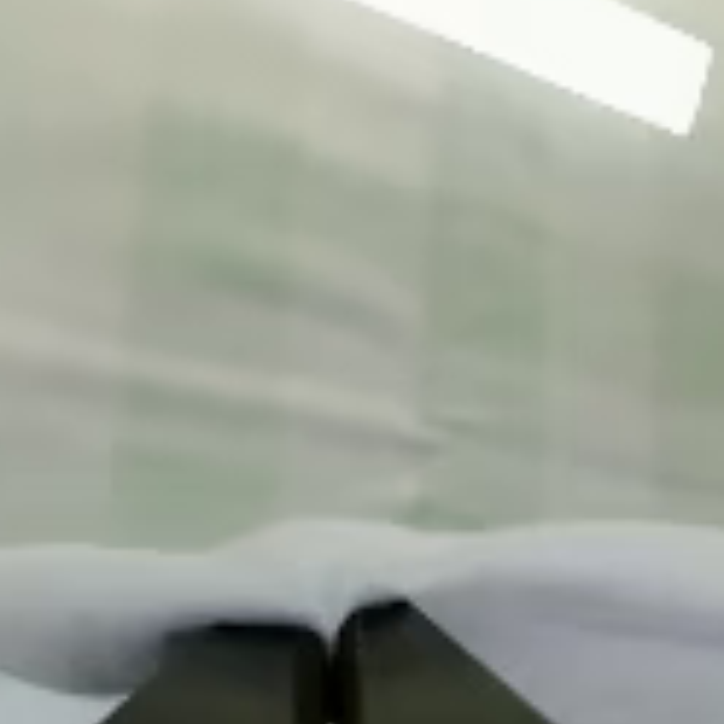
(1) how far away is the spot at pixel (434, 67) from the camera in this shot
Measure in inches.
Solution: 14.3
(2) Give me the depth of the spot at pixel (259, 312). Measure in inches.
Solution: 12.6
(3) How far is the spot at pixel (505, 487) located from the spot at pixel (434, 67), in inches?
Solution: 4.3
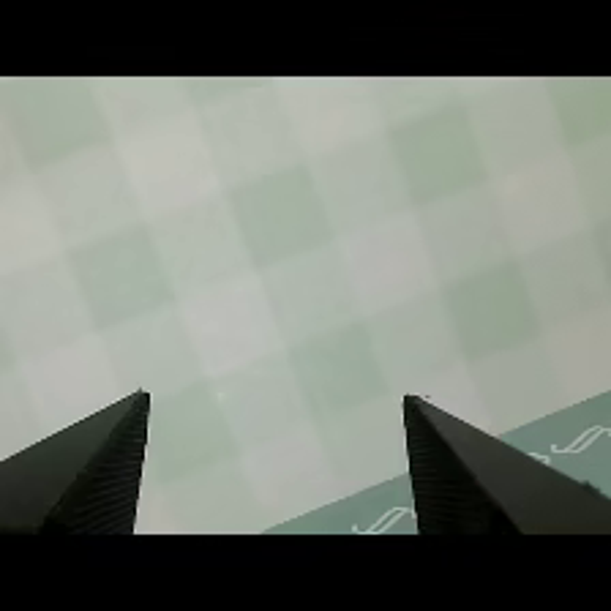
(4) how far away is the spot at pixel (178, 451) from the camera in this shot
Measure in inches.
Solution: 12.1
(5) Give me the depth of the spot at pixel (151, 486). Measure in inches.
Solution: 12.1
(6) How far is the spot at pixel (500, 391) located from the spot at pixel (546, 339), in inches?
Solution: 1.3
